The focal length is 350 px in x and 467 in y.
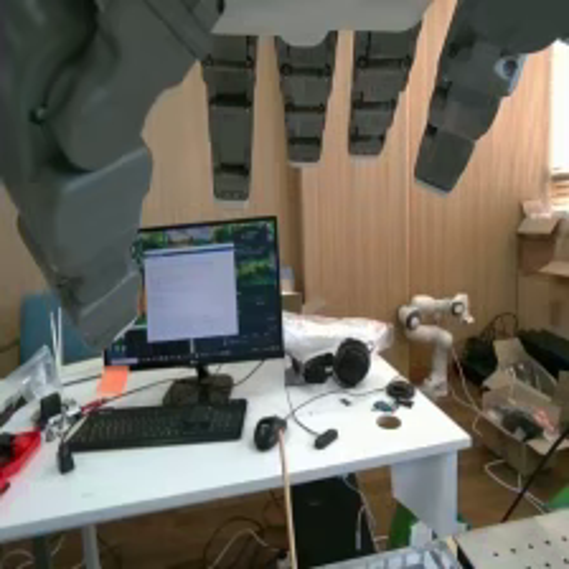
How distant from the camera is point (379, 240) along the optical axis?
2794 mm

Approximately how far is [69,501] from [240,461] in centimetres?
34.3

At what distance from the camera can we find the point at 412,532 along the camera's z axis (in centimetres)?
107.9

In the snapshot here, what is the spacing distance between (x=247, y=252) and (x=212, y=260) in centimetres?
11.0

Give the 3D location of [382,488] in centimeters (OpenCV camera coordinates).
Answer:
(51.9, 85.5, 191.1)

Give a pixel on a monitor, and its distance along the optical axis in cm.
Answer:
(212, 295), 106.1 cm

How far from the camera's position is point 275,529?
167.3 centimetres

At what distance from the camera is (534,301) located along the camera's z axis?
115.84 inches

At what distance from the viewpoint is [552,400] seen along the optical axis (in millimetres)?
2013

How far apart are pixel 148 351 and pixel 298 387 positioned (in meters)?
0.466

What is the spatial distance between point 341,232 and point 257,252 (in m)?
1.750

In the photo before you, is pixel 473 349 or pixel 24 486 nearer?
pixel 24 486

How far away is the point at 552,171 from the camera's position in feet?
9.851

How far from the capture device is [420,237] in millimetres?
2917

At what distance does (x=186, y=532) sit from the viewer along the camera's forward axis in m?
1.707

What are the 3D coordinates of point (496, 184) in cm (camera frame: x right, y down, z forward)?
(181.0, -65.0, 300.1)

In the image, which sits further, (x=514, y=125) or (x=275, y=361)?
(x=514, y=125)

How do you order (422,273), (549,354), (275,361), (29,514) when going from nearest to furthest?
(29,514) → (275,361) → (549,354) → (422,273)
